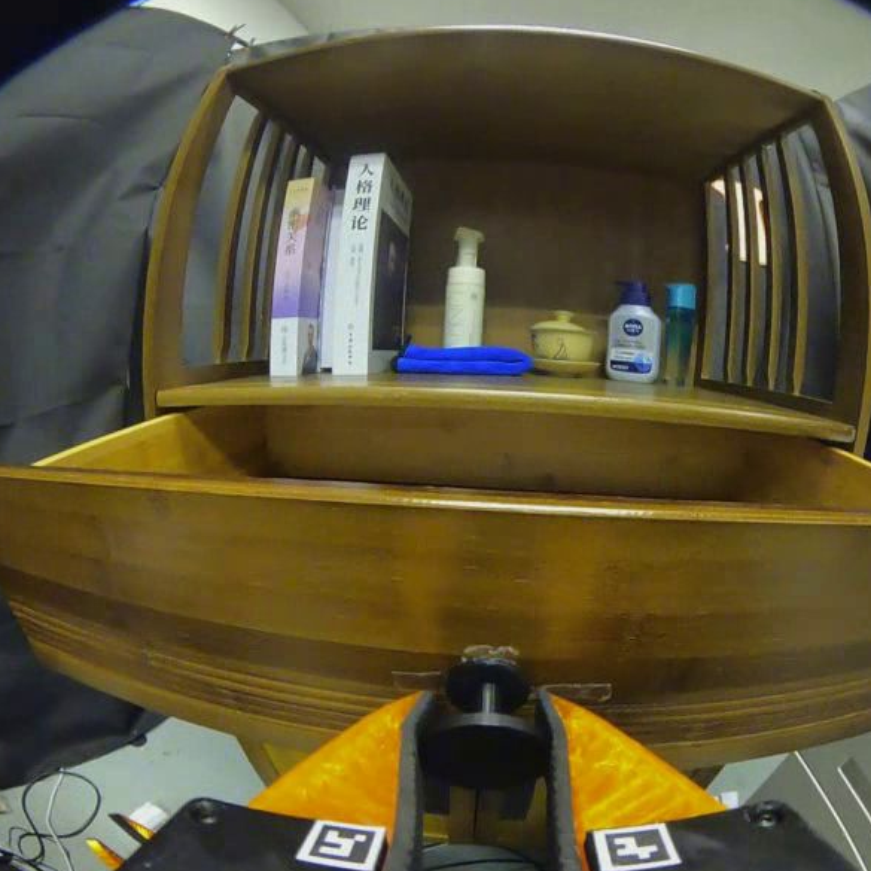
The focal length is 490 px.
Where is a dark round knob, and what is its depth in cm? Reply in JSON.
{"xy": [487, 727], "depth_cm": 10.8}
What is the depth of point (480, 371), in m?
0.461
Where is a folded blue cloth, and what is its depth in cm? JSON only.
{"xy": [463, 358], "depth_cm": 46.1}
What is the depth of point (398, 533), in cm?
13.0
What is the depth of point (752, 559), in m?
0.132
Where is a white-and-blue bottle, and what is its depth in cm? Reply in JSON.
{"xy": [633, 337], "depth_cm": 51.0}
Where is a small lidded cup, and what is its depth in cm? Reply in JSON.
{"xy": [565, 341], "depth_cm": 49.5}
